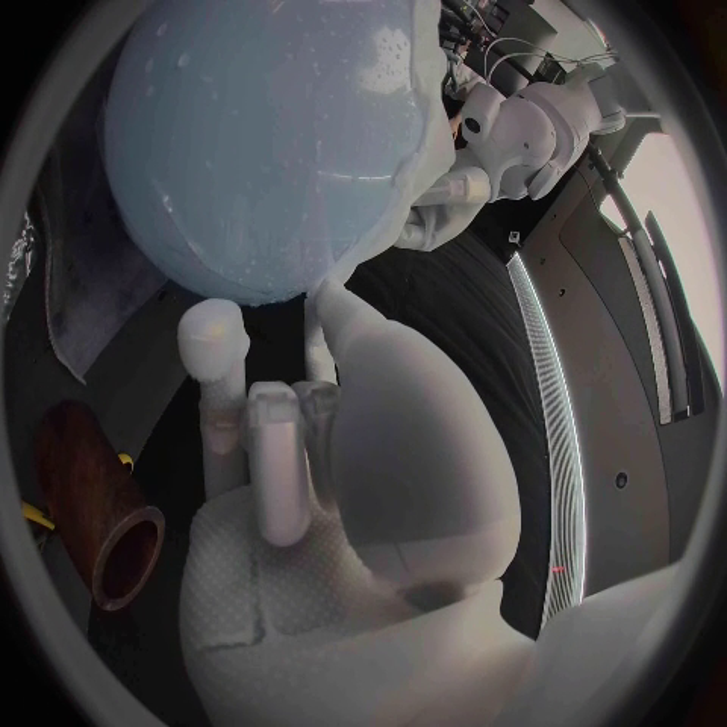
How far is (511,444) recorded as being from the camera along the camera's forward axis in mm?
967
